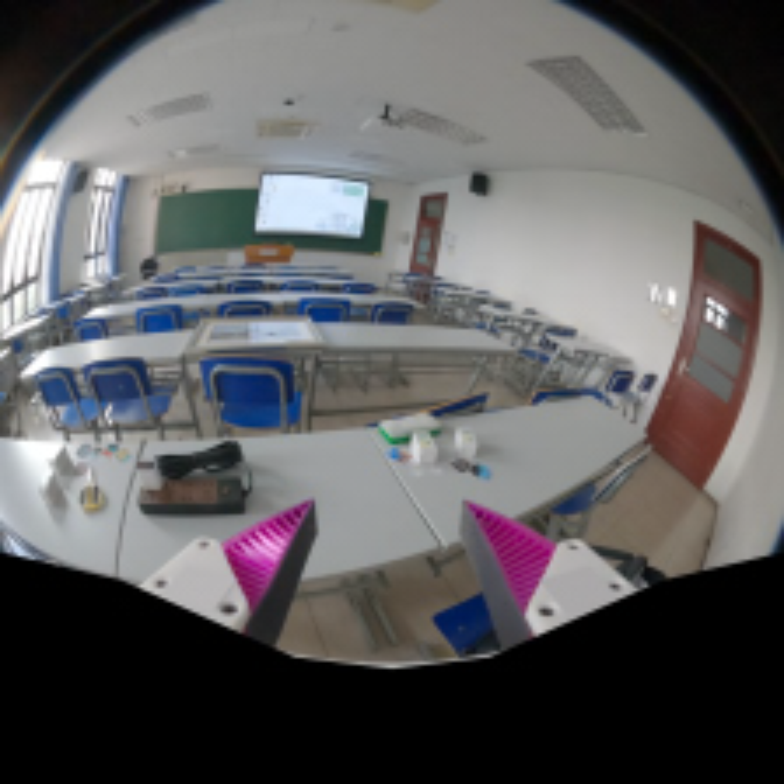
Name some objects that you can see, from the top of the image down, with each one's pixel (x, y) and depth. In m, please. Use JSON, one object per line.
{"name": "projector screen", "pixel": [288, 204], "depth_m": 5.646}
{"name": "red wooden door", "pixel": [432, 208], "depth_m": 6.030}
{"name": "green chalkboard", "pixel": [187, 222], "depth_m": 4.685}
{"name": "wooden podium", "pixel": [253, 253], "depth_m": 4.860}
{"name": "blue chair", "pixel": [232, 309], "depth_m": 1.725}
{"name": "blue chair", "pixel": [320, 309], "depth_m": 2.059}
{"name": "blue chair", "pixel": [159, 316], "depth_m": 1.593}
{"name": "blue chair", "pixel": [239, 390], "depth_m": 1.066}
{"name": "white desk", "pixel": [544, 453], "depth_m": 0.817}
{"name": "white desk", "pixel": [365, 519], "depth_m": 0.531}
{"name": "blue chair", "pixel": [568, 519], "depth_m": 1.083}
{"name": "white plastic block", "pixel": [197, 579], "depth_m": 0.066}
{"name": "blue chair", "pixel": [467, 624], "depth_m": 0.610}

